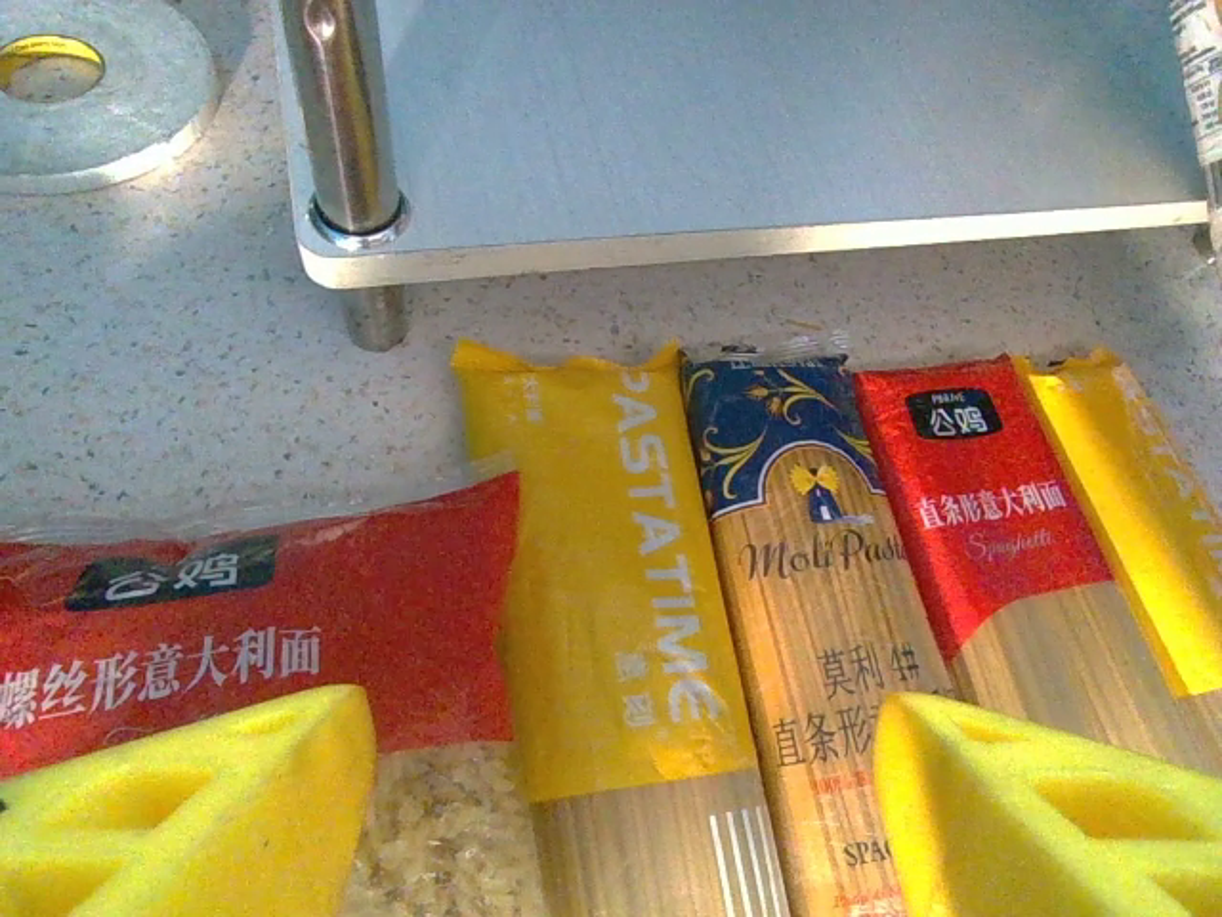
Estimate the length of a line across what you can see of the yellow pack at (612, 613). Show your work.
Real size ≈ 14.5 cm
Edges: (570, 361), (642, 786)
Size in pixels = sqrt((642 - 570)^2 + (786 - 361)^2) = 431 px
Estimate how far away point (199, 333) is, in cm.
27.8
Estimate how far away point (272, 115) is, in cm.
33.0
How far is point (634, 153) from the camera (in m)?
0.27
